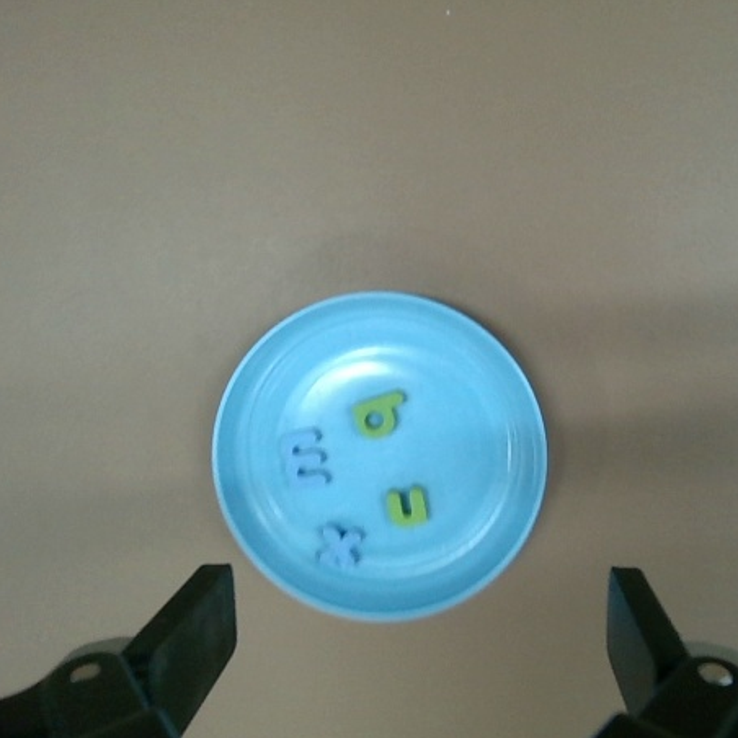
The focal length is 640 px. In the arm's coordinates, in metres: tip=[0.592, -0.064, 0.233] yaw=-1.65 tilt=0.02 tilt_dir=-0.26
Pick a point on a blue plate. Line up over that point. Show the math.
Blue plate: at (381, 436)
Going straight down, the gripper lands at: (443, 436)
Error right in the picture ≈ -0.039 m
Error up in the picture ≈ 0.001 m
Picture right, in the arm's axes = (cos(yaw), sin(yaw)) = (cos(-1.65), sin(-1.65)) = (-0.079, -0.997)
Picture up, in the arm's axes = (-sin(yaw), cos(yaw)) = (0.997, -0.079)
Move = error right × picture right + error up × picture up = -0.039 × (-0.079, -0.997) + 0.001 × (0.997, -0.079) = (0.004, 0.039) m
Target = tip + move = (0.592, -0.064) + (0.004, 0.039) = (0.596, -0.025) m
Length of the move = √(0.004² + 0.039²) = 0.039 m
Lined up to begin with (within 0.02 m)? 0.039 ≥ 0.02, so no
